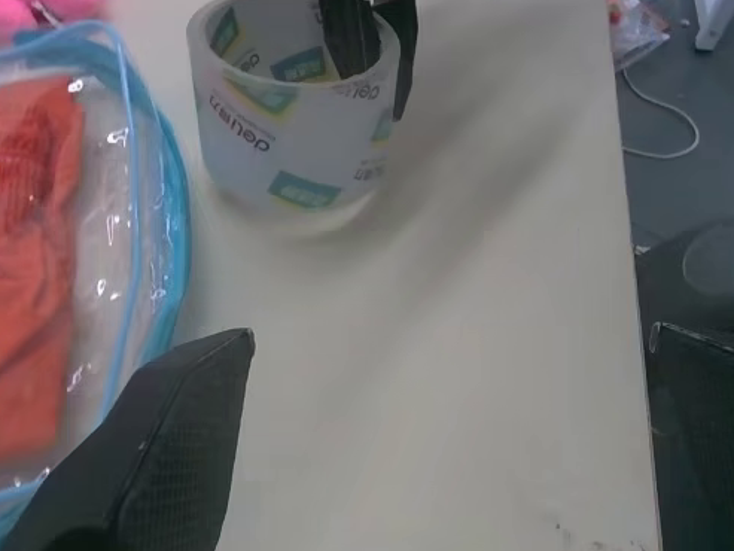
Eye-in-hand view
Which of the surface at (618, 496) or the surface at (244, 198) is the shorter distance from the camera?
[a] the surface at (244, 198) [b] the surface at (618, 496)
b
What's the depth to the surface at (322, 64)?
[a] 0.136 m [b] 0.583 m [c] 0.281 m [d] 1.207 m
c
How long would a straight line from the surface at (371, 51) to the surface at (618, 496) be?
[a] 0.110 m [b] 0.377 m [c] 0.060 m [d] 0.204 m
d
closest to cam between the surface at (569, 113) and the surface at (33, 347)?
[a] the surface at (33, 347) [b] the surface at (569, 113)
a
how far apart the surface at (244, 198) and the surface at (569, 113)
[a] 0.085 m [b] 0.177 m
b
Is the surface at (371, 51) less than 0.1 m out from the lens?
[a] Yes [b] No
b
What is the distance between the camera and the surface at (341, 122)?
[a] 0.158 m [b] 0.243 m
b
